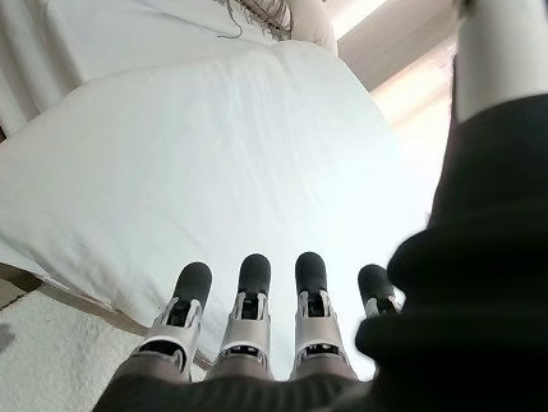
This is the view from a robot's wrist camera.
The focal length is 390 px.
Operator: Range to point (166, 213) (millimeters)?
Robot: roughly 403 mm
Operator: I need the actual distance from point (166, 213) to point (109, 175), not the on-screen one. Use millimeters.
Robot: roughly 68 mm
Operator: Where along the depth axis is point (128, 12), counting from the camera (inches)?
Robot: roughly 24.7 in
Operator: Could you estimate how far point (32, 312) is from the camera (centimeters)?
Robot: roughly 37.7 cm
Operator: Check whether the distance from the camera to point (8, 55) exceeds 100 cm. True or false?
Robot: false
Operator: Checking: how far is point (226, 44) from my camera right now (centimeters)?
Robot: roughly 89.4 cm
